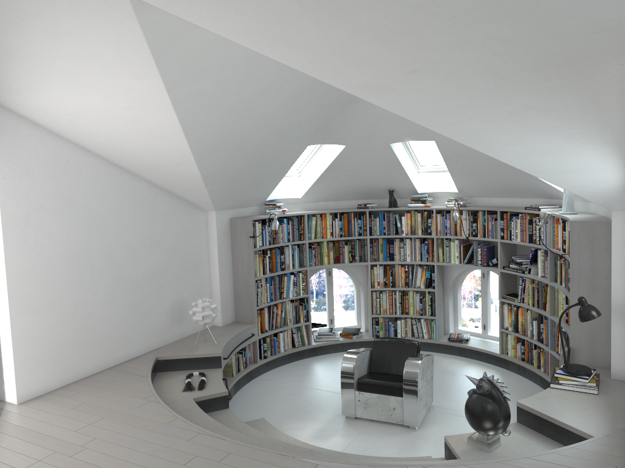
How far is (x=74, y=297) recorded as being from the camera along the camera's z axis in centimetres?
517

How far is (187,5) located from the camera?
111 inches

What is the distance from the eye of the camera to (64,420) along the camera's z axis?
4.33 meters

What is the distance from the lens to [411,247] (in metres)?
7.72

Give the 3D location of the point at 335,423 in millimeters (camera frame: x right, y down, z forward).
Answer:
(236, 2131, 5587)

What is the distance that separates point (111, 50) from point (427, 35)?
6.41ft

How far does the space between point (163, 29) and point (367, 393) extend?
4.02 metres

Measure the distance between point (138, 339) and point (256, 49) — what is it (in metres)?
3.91

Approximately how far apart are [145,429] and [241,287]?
9.85 ft

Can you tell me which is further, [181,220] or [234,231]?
[234,231]

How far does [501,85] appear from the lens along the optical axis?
307cm

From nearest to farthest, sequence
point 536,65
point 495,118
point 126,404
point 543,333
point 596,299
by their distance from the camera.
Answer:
point 536,65
point 495,118
point 126,404
point 596,299
point 543,333

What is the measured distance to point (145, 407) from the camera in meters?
4.53

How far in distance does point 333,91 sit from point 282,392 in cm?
356

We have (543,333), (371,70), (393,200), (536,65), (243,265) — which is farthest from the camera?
(393,200)

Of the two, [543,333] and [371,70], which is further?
[543,333]

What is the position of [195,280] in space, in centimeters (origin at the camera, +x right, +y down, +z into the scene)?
(-144, 76, 663)

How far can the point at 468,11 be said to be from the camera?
252 centimetres

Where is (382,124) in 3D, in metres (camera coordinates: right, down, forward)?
(0.84, -1.11, 6.43)

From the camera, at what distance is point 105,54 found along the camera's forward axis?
11.3ft

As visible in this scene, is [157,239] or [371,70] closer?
[371,70]

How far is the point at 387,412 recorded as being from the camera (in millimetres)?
5490

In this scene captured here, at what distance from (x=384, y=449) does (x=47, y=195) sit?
388 centimetres
